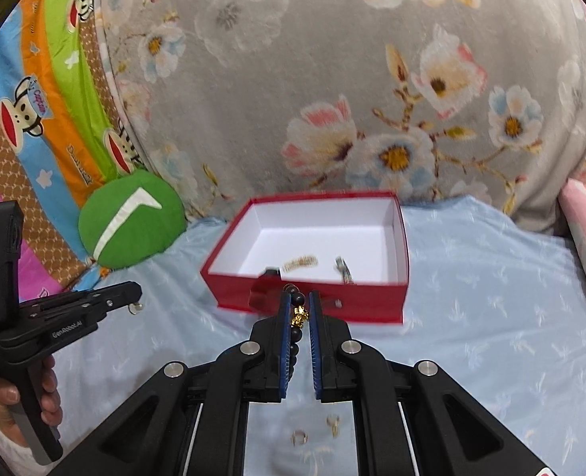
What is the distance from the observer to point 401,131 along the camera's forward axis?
17.69 inches

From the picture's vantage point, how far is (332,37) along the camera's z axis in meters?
0.348

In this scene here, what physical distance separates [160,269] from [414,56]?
0.753 meters

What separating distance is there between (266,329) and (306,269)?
0.382 meters

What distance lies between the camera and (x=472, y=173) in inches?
17.96

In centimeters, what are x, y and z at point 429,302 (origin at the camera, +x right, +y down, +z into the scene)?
(22.6, 10.8, 35.6)

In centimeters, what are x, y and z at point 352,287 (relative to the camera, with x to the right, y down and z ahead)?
(7.8, 6.5, 31.2)

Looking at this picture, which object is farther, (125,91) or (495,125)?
(125,91)

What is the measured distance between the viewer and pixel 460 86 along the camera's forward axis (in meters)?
0.342

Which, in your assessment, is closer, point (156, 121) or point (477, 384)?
point (477, 384)

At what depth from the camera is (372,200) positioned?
19.25 inches

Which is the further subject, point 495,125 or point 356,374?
point 495,125

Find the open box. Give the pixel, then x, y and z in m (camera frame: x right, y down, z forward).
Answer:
(379, 300), at (0.118, 0.086, 0.317)

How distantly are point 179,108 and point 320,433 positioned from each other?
70.3 centimetres

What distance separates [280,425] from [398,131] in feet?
1.814

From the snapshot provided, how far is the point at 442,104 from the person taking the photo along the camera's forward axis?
38.2cm

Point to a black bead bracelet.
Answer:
(297,298)

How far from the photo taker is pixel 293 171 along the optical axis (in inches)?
23.04

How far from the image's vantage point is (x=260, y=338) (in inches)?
3.34
